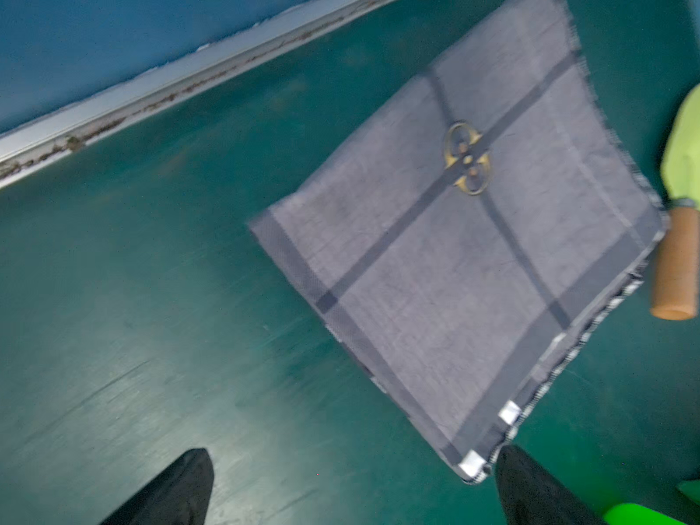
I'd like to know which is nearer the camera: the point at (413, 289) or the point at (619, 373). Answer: The point at (413, 289).
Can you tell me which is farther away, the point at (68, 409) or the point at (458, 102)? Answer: The point at (458, 102) sits farther back.
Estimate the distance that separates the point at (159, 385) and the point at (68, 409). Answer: 41 mm or so.
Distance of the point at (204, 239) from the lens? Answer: 159 mm.
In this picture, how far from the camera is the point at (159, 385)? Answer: I'd estimate 155 mm.
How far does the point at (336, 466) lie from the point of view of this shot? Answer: It's about 179 mm away.
